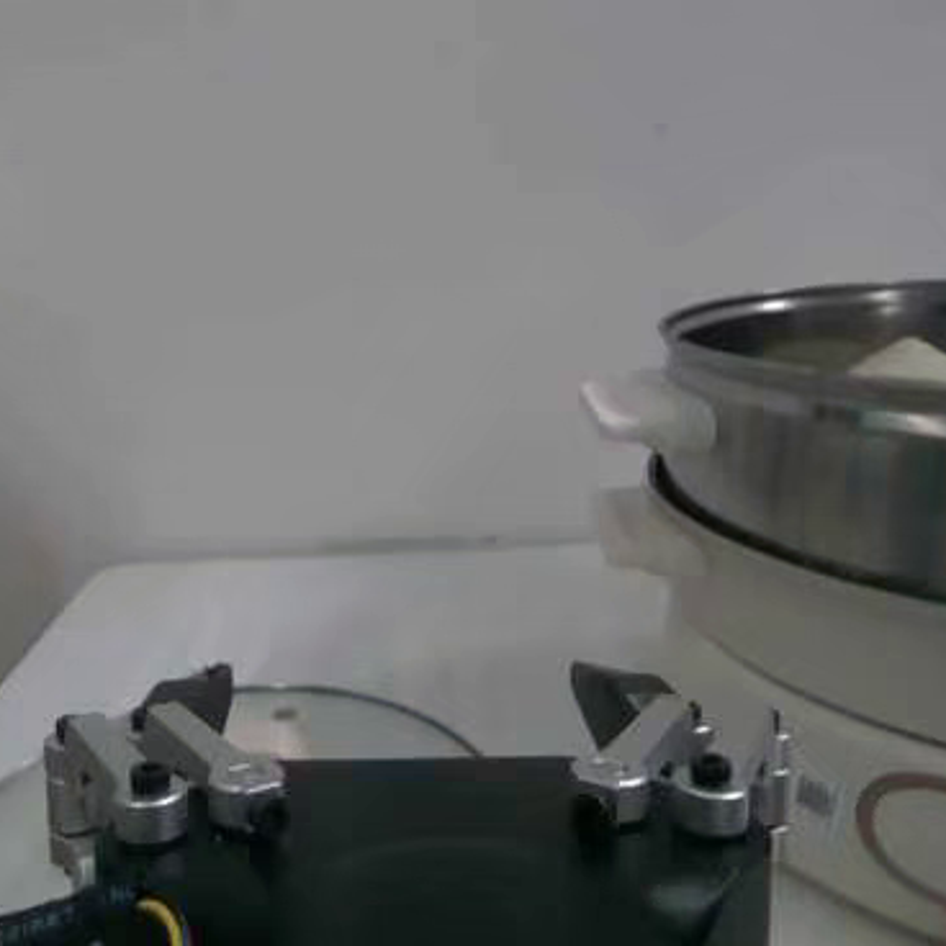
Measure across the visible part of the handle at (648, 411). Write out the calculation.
Actual size ≈ 5.1 cm
Edge pixels: (587, 411), (710, 411)
Apparent size = 710 - 587 = 123 px
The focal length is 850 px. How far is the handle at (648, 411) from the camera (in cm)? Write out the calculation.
Depth = focal length · actual size / apparent size = 850 · 5.1 / 123 = 35.2 cm
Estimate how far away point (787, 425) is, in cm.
29.9
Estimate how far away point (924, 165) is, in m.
0.607
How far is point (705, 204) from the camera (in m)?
0.625
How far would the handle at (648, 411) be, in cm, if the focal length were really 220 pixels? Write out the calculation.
Depth = focal length · actual size / apparent size = 220 · 5.1 / 123 = 9.1 cm
